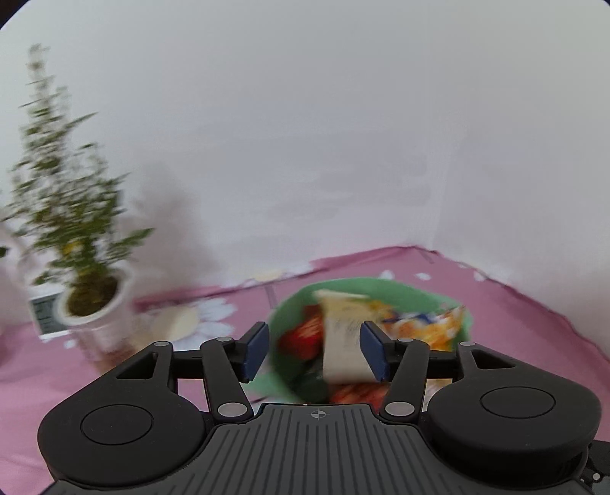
[request] Say whether pixel (491, 71) sits closer to the lens than pixel (157, 116) does.
[reply] no
[request] What is the direct line distance between pixel (424, 201) and pixel (157, 116)? In mm, please.
[reply] 504
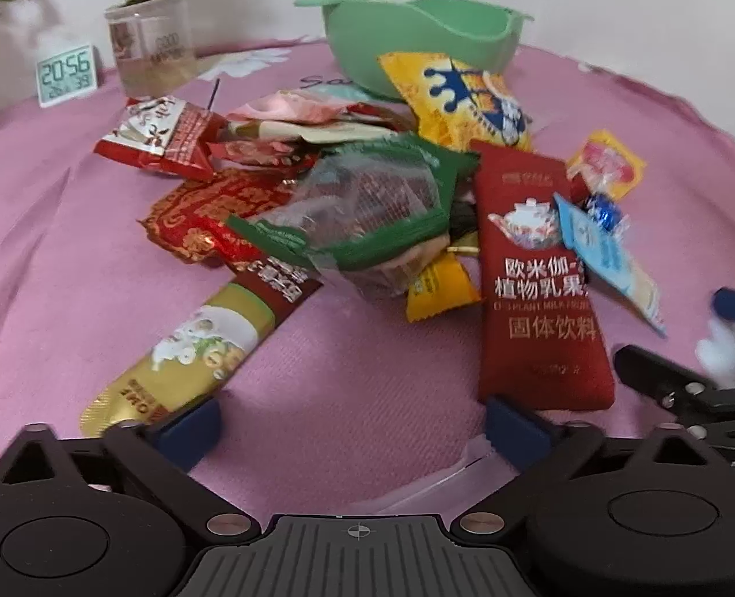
[request] Say whether pixel (343, 29) sits closer to the lens than pixel (148, 404) does.
[reply] no
[request] What is the direct line distance between pixel (184, 211) and pixel (299, 210)? In mm, please.
[reply] 86
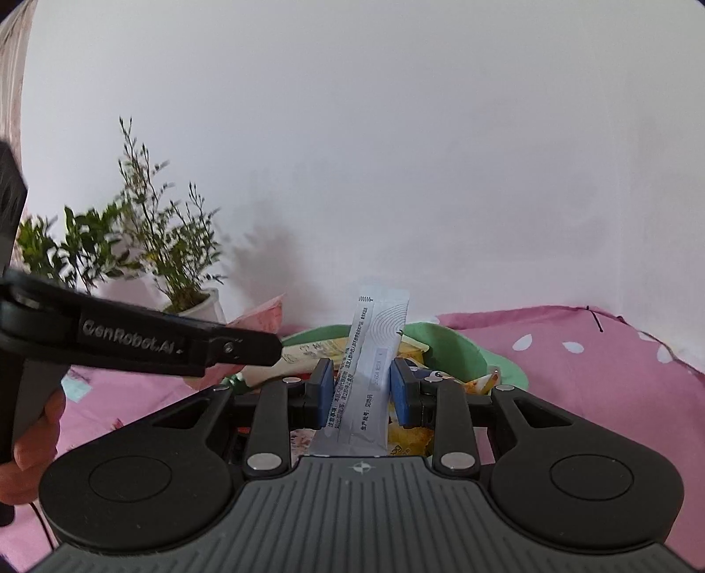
[request] What is the direct line distance between pixel (559, 68) and pixel (344, 89)? In mm, please.
[reply] 295
